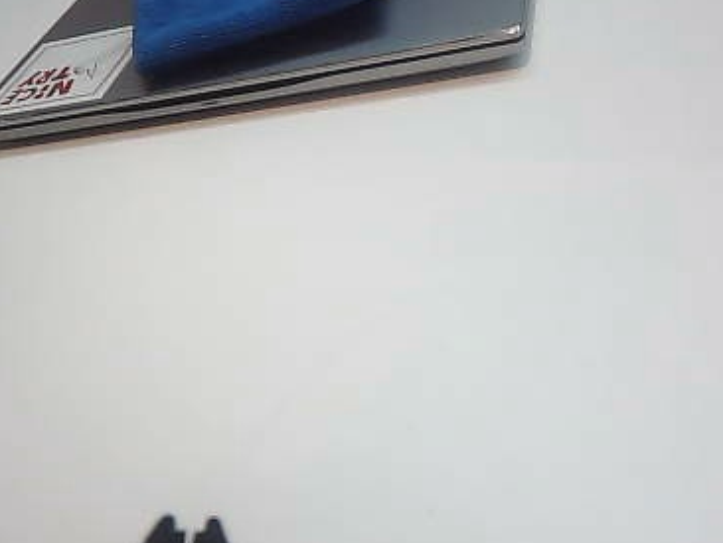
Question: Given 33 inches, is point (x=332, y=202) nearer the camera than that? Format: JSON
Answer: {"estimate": true}

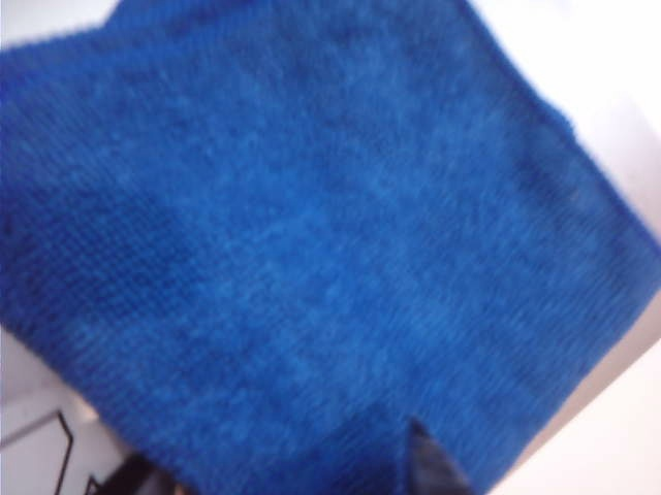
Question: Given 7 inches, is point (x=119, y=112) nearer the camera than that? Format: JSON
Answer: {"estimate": true}

